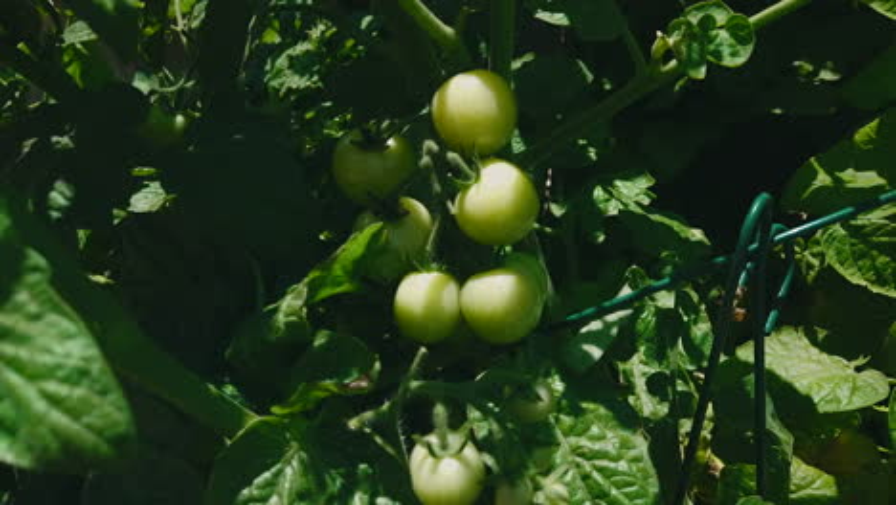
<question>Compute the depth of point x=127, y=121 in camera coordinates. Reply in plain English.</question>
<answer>The camera is separated from point x=127, y=121 by 558 mm.</answer>
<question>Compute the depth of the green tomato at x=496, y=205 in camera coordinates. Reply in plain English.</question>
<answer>The camera is separated from the green tomato at x=496, y=205 by 524 mm.</answer>
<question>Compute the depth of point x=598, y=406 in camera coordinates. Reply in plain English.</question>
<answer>The camera is separated from point x=598, y=406 by 573 mm.</answer>
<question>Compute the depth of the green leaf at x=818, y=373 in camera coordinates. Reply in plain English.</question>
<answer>The camera is separated from the green leaf at x=818, y=373 by 699 mm.</answer>
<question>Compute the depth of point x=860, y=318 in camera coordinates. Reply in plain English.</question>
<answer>The camera is separated from point x=860, y=318 by 734 mm.</answer>
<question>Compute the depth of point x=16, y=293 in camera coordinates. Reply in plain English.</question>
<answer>The camera is separated from point x=16, y=293 by 401 mm.</answer>
